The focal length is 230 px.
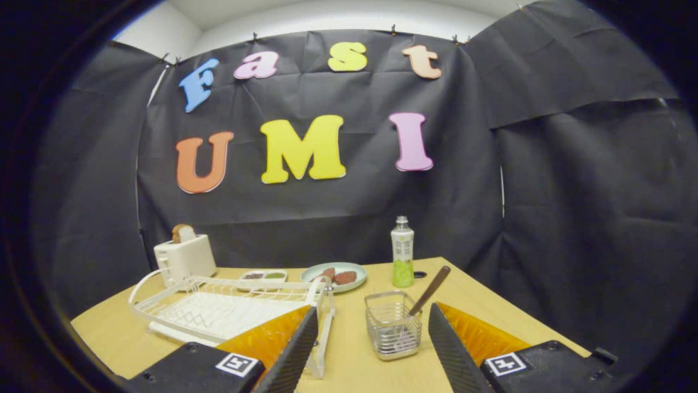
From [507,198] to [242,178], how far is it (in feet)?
3.818

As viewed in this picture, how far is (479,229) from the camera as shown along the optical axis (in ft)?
2.977

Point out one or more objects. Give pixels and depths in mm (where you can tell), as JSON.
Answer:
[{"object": "white dish rack", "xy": [219, 308], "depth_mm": 417}, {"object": "brown handle", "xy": [430, 290], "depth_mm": 274}, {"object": "green bottle", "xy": [402, 241], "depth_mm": 560}, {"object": "white toaster", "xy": [184, 256], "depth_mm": 535}, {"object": "small dish tray", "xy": [262, 277]}, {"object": "wire basket", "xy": [393, 327]}]

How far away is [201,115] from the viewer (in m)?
0.875

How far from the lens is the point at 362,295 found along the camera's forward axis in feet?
1.732

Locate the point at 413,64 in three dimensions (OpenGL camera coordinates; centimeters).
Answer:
(29.9, 79.1, -94.9)

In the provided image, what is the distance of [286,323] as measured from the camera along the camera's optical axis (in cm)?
11.0

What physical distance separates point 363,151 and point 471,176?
0.495m

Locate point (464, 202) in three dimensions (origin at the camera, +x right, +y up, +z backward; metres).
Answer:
(0.507, -0.024, -0.920)

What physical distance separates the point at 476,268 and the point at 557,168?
25.69 inches

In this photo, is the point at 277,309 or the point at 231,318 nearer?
the point at 231,318

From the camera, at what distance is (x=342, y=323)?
396 millimetres

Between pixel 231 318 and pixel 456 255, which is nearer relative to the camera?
pixel 231 318

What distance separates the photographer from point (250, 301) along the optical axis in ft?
1.551

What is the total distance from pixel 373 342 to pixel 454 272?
0.428 m

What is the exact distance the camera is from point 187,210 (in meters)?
0.846

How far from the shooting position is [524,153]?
735mm

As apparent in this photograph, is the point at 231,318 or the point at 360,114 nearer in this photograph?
the point at 231,318
